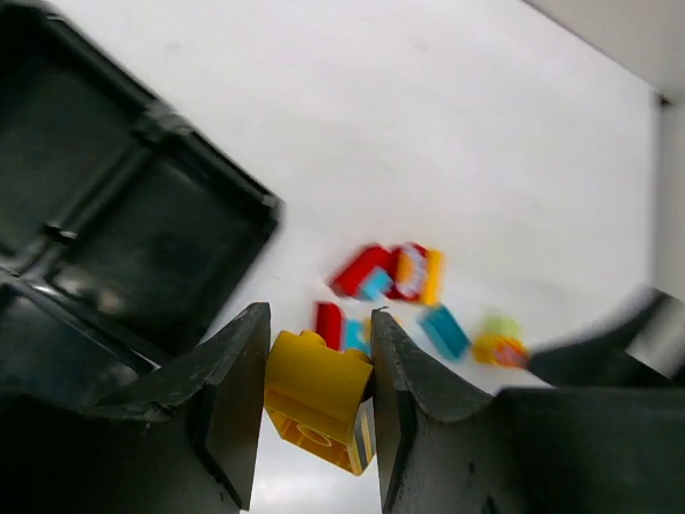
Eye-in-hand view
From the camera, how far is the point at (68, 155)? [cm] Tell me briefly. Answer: 36.7 centimeters from the camera.
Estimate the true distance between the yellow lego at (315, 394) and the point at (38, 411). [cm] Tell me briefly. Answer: roughly 10.0 centimeters
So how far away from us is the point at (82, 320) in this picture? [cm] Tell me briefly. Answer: Maybe 29.6 centimeters.
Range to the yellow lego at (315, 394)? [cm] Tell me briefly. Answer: Close to 13.3 centimeters.
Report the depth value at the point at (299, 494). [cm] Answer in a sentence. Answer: It's about 44.1 centimeters away.
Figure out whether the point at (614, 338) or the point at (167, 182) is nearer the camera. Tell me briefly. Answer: The point at (614, 338), it seems.
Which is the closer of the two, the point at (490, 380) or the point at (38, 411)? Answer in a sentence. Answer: The point at (38, 411) is nearer.
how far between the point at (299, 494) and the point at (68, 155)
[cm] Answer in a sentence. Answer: It's about 37.3 centimeters.
